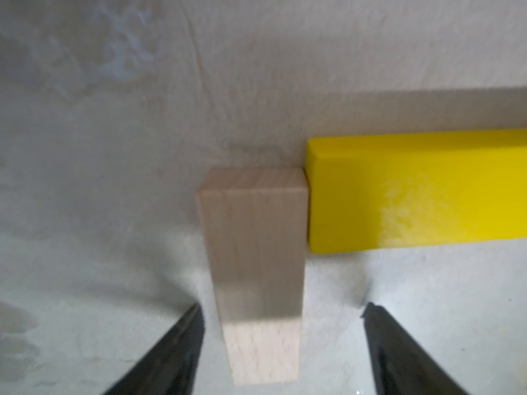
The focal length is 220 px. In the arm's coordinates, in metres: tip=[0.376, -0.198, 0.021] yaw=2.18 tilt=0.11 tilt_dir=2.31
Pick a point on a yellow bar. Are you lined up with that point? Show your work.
Yellow bar: at (449, 187)
Spot straight below the gripper: (292, 317)
Error right in the image ≈ 0.041 m
Error up in the image ≈ 0.063 m
Image right, in the arm's axes = (cos(yaw), sin(yaw)) = (cos(2.18), sin(2.18)) = (-0.572, 0.820)
Image up, in the arm's axes = (-sin(yaw), cos(yaw)) = (-0.820, -0.572)
Move = error right × image right + error up × image up = 0.041 × (-0.572, 0.820) + 0.063 × (-0.820, -0.572) = (-0.075, -0.002) m
Goal = tip + move = (0.376, -0.198) + (-0.075, -0.002) = (0.301, -0.200) m
Length of the move = √((-0.075)² + (-0.002)²) = 0.075 m
Lined up (within 0.02 m)? 0.075 ≥ 0.02, so no
